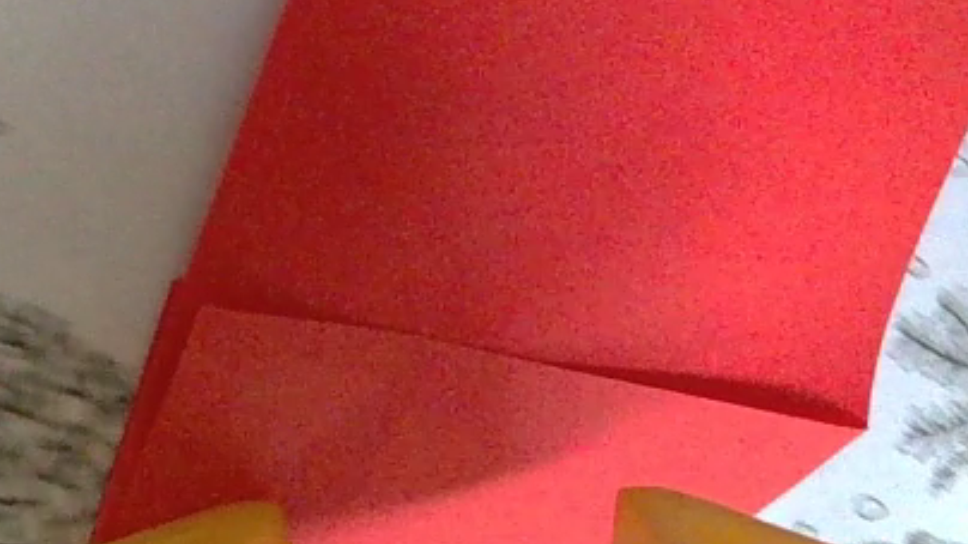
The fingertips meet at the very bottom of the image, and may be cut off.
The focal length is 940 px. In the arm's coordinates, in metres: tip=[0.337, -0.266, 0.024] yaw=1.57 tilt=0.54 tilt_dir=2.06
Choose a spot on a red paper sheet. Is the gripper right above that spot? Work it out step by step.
Red paper sheet: pixel (446, 478)
Where the gripper would land: (421, 512)
Offset right in the picture ≈ 0.003 m
Offset up in the picture ≈ 0.004 m
Picture right, in the arm's axes = (cos(yaw), sin(yaw)) = (cos(1.57), sin(1.57)) = (0.001, 1.000)
Picture up, in the arm's axes = (-sin(yaw), cos(yaw)) = (-1.000, 0.001)
Move = offset right · picture right + offset up · picture up = 0.003 · (0.001, 1.000) + 0.004 · (-1.000, 0.001) = (-0.004, 0.003) m
Goal = tip + move = (0.337, -0.266) + (-0.004, 0.003) = (0.333, -0.263) m
Length of the move = √((-0.004)² + 0.003²) = 0.005 m
Lined up (within 0.02 m)? 0.005 < 0.02, so yes
